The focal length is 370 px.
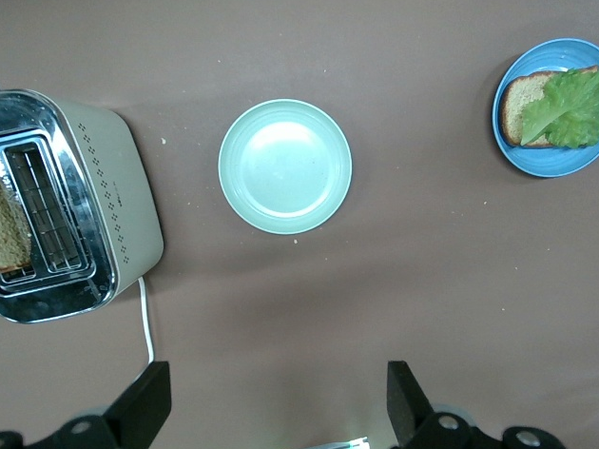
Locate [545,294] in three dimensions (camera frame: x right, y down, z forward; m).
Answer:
(0.426, 0.121, 0.626)

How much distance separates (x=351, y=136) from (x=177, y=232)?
0.313 metres

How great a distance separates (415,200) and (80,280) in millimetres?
477

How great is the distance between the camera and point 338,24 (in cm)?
53.8

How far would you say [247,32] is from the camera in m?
0.536

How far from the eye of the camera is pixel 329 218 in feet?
1.937

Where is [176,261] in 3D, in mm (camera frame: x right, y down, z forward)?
(-199, 59, 597)

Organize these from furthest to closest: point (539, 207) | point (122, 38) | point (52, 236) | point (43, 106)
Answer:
point (539, 207)
point (122, 38)
point (52, 236)
point (43, 106)

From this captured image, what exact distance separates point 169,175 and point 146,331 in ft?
0.864

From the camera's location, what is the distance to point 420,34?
1.785 ft

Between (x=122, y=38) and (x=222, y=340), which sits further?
(x=222, y=340)

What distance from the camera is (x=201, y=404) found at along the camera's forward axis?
647mm

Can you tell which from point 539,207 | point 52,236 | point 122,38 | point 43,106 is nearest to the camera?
point 43,106

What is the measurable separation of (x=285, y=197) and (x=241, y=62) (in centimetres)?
20.9

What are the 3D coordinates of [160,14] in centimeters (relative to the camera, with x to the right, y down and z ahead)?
(-19.9, -30.0, 52.8)

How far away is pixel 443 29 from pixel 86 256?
0.572 metres

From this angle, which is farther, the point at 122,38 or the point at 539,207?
the point at 539,207

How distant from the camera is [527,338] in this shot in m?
0.641

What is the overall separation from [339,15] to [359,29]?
0.035 meters

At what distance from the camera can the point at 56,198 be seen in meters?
0.396

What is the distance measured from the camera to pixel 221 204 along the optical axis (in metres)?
0.582

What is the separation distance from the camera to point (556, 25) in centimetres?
54.8
